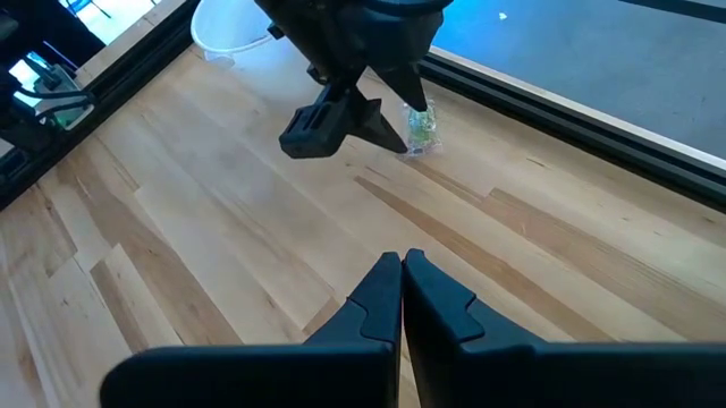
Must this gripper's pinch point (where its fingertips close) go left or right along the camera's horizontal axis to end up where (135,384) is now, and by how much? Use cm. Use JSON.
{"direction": "left", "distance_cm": 3.4}

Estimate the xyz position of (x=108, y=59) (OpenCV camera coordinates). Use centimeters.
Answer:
(-43.2, -23.9, 60.1)

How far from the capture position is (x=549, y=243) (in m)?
0.291

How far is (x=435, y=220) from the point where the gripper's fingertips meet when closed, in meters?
0.223

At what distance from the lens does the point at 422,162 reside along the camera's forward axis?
35.8cm

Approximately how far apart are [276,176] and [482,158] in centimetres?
21.6

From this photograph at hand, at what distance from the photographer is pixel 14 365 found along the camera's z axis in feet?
1.253

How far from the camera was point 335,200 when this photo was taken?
1.202ft

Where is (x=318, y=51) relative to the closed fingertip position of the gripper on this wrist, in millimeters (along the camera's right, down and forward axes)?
(-47, -126, 149)

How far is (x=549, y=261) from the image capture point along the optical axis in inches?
11.22

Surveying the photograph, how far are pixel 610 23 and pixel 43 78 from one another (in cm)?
177.7

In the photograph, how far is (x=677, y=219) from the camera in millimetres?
273

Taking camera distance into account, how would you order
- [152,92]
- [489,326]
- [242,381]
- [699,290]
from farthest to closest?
[152,92] > [699,290] > [489,326] > [242,381]

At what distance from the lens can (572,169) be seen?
313 mm

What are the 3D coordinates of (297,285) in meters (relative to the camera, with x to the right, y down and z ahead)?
(-0.066, 0.073, 0.335)

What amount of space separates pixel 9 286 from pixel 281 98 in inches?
15.66

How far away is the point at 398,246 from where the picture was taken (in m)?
0.325

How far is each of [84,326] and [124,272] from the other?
0.064 m

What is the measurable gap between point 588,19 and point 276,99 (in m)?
1.559

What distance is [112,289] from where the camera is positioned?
39.3 cm

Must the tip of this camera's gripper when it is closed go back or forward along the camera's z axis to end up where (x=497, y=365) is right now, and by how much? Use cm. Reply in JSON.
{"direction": "back", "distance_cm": 6.4}

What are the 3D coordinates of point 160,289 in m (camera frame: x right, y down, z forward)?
(-0.215, 0.087, 0.375)

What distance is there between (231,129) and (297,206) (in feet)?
0.522

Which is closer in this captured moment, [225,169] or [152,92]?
[225,169]

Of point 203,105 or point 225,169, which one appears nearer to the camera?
point 225,169

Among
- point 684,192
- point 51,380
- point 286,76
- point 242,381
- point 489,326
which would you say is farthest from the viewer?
point 286,76
